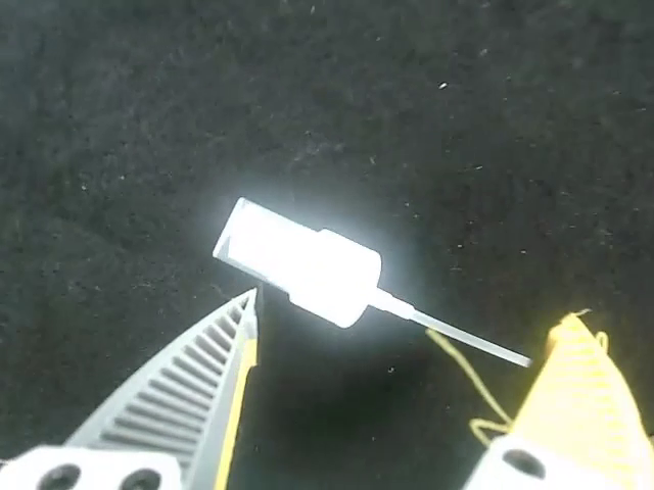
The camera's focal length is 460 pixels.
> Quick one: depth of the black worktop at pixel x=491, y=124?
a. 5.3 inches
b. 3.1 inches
a. 5.3 inches
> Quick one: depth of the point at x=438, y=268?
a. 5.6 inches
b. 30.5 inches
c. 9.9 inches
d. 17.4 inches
a. 5.6 inches
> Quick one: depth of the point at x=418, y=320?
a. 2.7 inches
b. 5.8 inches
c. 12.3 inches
b. 5.8 inches
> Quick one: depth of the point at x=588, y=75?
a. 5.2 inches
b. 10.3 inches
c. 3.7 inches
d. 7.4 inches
a. 5.2 inches
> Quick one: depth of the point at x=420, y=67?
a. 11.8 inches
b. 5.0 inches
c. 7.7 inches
b. 5.0 inches
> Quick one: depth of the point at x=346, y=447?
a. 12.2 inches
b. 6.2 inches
b. 6.2 inches
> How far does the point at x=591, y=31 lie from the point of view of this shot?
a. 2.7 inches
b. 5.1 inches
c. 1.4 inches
b. 5.1 inches
